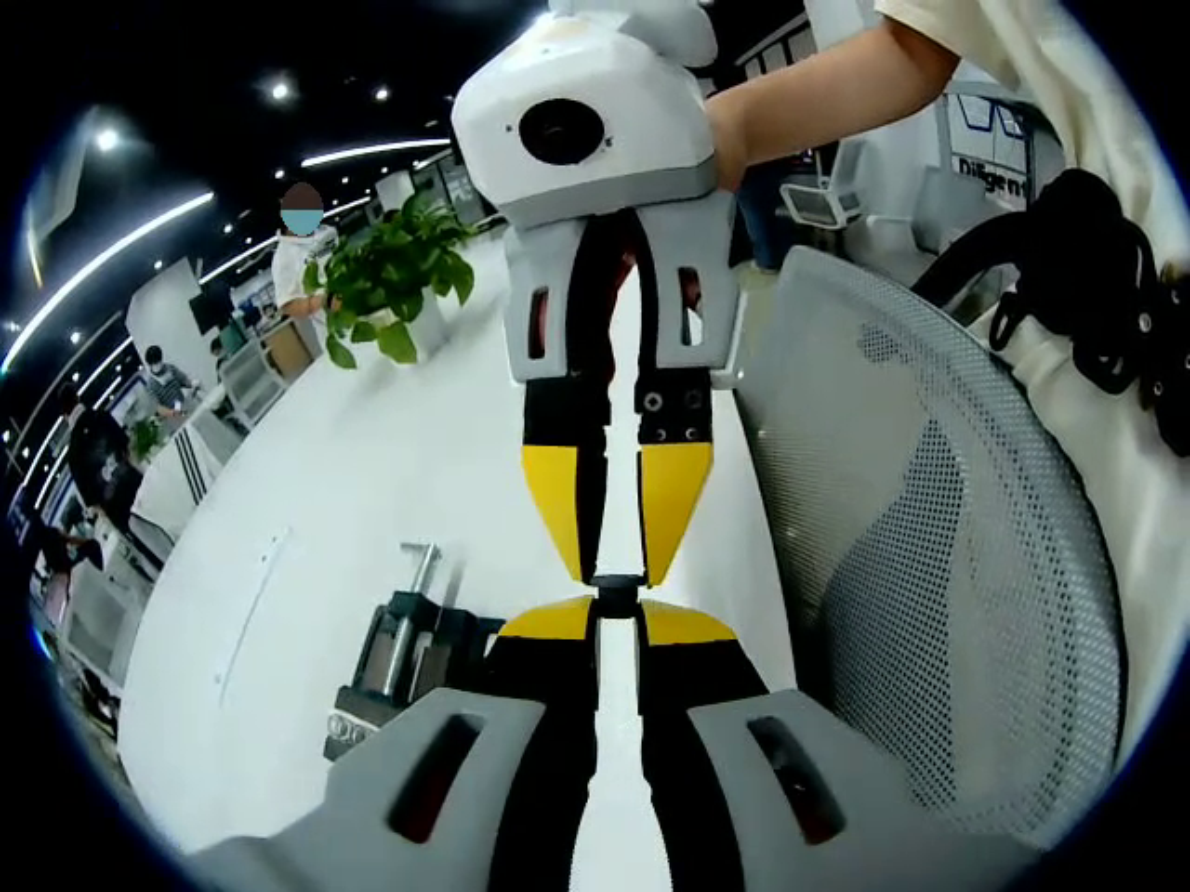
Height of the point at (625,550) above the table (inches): 0
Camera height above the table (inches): 10
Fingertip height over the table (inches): 5
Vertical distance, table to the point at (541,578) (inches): 0
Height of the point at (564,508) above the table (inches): 6
